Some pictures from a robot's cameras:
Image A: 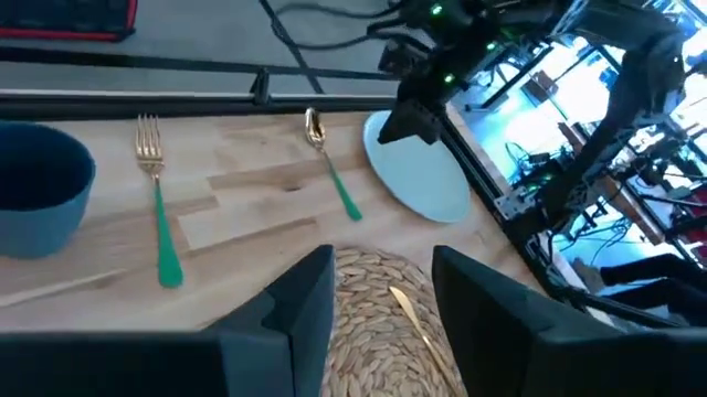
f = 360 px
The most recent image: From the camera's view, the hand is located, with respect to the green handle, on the right.
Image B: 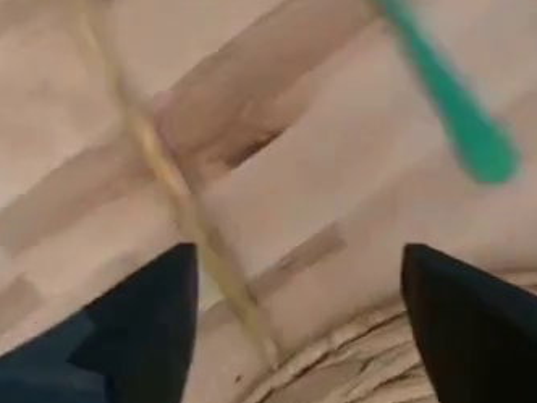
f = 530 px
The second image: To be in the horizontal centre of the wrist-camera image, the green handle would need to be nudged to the left.
